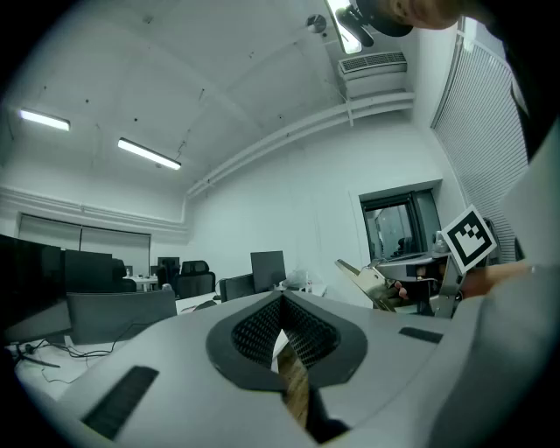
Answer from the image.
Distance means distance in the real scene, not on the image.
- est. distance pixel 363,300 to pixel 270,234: 155.6 cm.
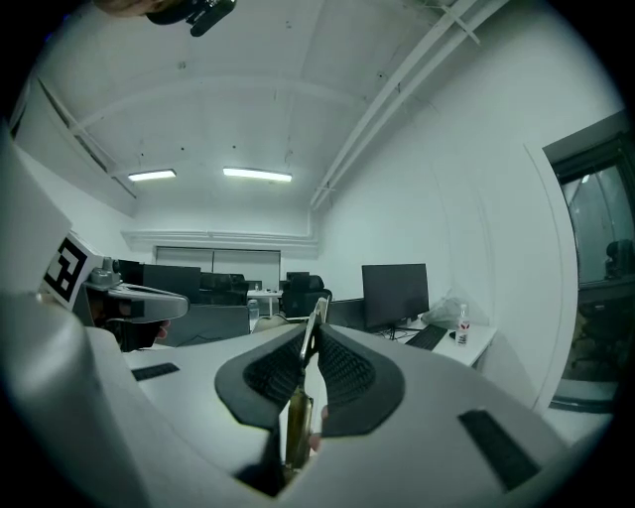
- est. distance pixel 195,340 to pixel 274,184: 343.3 cm.
